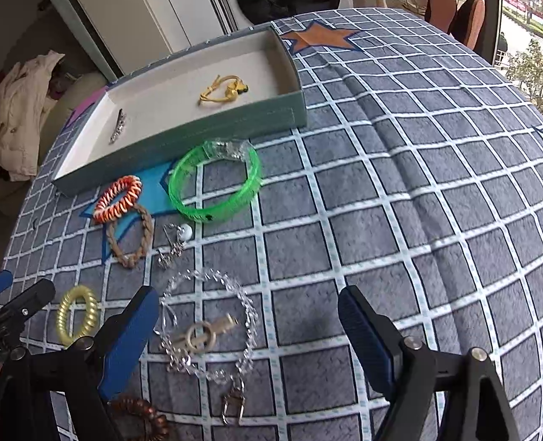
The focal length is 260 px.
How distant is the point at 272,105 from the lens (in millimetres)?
191

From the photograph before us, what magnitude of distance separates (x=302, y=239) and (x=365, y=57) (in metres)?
0.257

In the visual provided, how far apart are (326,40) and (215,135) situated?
0.814 feet

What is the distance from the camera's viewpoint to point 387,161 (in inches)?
6.96

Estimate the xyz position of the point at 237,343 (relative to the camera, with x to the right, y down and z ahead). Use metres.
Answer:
(-0.018, 0.069, 0.135)

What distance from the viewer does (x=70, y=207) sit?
239 millimetres

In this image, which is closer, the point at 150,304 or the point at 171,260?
the point at 150,304

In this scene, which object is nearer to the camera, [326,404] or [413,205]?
[326,404]

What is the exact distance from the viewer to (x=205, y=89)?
28.6 cm

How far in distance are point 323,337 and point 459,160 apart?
0.166 metres

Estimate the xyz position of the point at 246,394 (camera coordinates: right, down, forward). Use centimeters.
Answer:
(-1.1, 9.4, 11.9)

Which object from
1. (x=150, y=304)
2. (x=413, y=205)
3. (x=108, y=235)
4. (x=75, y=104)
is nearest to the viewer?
(x=150, y=304)

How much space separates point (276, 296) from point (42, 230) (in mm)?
305

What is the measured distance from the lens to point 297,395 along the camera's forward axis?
11.4 centimetres

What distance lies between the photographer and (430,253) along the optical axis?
137 millimetres

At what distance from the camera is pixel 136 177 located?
21.2 centimetres

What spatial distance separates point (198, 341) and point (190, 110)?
0.239 m

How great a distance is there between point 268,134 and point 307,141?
0.118ft

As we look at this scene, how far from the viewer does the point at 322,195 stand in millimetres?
174

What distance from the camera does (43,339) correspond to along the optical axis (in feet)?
0.508

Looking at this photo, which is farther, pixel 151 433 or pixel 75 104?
pixel 75 104

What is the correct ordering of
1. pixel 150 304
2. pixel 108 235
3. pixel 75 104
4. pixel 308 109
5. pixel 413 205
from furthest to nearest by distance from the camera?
pixel 75 104 → pixel 308 109 → pixel 108 235 → pixel 413 205 → pixel 150 304

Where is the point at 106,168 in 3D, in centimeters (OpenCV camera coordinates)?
(-16.3, -5.2, 22.0)
